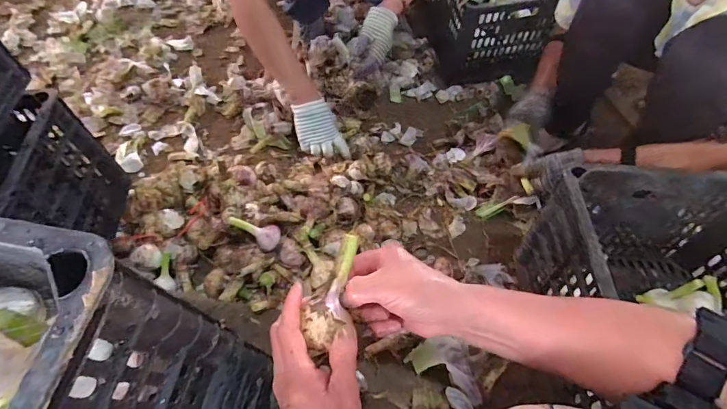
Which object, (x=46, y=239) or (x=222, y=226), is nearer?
(x=46, y=239)

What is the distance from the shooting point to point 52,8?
44.65 inches

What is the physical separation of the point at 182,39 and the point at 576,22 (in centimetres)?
97.7

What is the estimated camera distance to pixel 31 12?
44.40 inches

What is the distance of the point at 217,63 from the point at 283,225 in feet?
1.964

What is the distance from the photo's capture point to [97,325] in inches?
7.36

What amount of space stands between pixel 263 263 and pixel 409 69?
612 mm

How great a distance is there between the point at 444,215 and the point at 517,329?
0.492 metres

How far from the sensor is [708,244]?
1.847 feet

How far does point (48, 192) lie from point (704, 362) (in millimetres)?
773

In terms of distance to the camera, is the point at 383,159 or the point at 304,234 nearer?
the point at 304,234

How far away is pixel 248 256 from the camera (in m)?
0.652

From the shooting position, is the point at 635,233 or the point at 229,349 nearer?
the point at 229,349

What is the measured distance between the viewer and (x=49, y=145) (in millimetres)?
560

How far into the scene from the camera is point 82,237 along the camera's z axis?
18.8 cm

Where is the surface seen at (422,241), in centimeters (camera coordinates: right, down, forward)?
(11.4, 7.1, 74.3)

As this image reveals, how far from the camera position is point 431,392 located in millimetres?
545

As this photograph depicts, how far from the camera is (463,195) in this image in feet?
2.653

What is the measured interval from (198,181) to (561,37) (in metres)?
0.735

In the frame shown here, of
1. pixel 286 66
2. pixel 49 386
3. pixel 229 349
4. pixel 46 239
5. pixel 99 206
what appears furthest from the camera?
pixel 286 66

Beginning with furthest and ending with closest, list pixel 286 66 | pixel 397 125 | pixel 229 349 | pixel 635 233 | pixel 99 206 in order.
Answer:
pixel 397 125 > pixel 286 66 > pixel 99 206 > pixel 635 233 > pixel 229 349

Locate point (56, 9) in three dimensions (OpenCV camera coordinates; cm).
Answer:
(-90.7, -57.5, 112.5)

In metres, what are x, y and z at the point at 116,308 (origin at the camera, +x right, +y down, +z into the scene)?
(-0.130, 0.054, 0.200)
